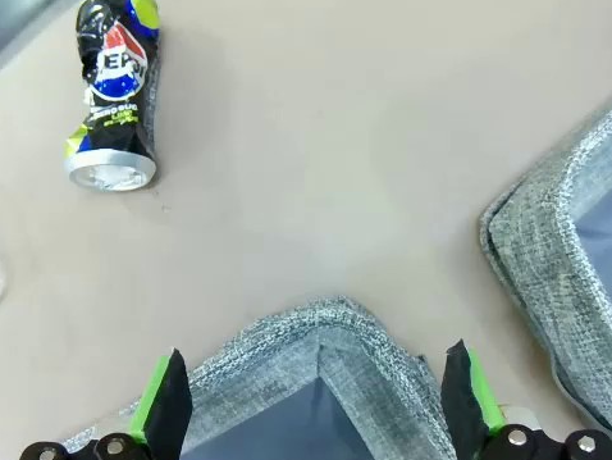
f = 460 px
Prompt: Check: pixel (x=557, y=367) nearer than 43 cm to camera? (yes/no)
Response: yes

Prompt: dist pixel (x=117, y=361) to pixel (x=537, y=300) in cm? No need to be exact.
Response: about 23 cm

Prompt: Estimate how far from the lens pixel (x=418, y=231) is. Report lengths in cm. No need to be exact.
Response: about 24 cm

Prompt: What distance is pixel (x=291, y=283) from the camera at in cm? No need to be exact.
Response: about 24 cm

